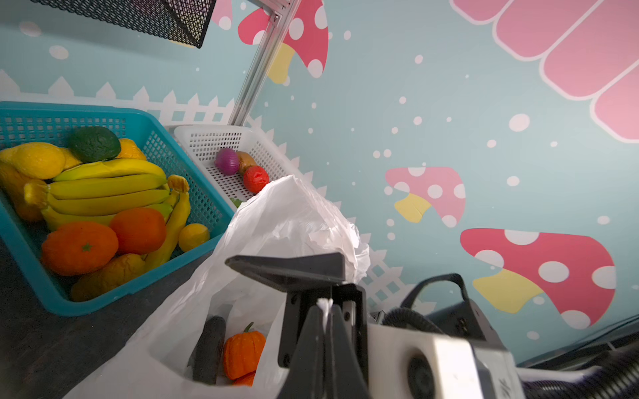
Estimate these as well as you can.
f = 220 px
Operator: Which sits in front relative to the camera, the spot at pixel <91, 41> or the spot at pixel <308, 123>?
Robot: It looks like the spot at pixel <91, 41> is nearer.
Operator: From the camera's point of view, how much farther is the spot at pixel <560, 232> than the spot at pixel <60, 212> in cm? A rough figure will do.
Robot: The spot at pixel <560, 232> is 11 centimeters farther back.
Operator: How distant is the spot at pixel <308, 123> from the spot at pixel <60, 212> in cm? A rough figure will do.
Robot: ~52 centimeters
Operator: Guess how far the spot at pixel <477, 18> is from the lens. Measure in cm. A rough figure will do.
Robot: It's about 43 centimeters away.
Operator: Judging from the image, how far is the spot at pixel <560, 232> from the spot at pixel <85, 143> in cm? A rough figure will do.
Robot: Best guess: 91 centimeters.
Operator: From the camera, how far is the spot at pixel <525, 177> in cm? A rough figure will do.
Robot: Close to 45 centimeters.
